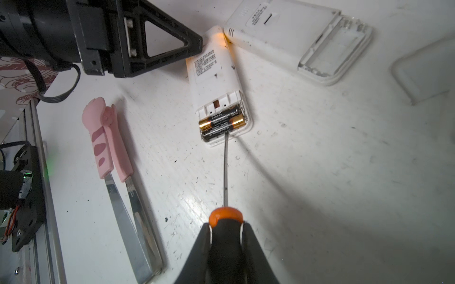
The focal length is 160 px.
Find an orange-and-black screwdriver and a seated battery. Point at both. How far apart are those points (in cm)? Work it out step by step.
Orange-and-black screwdriver: at (229, 260), depth ≈ 6.5 cm
Seated battery: at (220, 105), depth ≈ 14.9 cm
Offset in the image plane ≈ 7.6 cm
Depth offset = 14.9 - 6.5 = 8.4 cm
Distance = sqrt(offset in the image plane^2 + depth offset^2) = sqrt(7.6^2 + 8.4^2) = 11.3 cm
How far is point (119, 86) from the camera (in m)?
0.268
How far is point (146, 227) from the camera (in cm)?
16.3
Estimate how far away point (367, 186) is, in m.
0.103
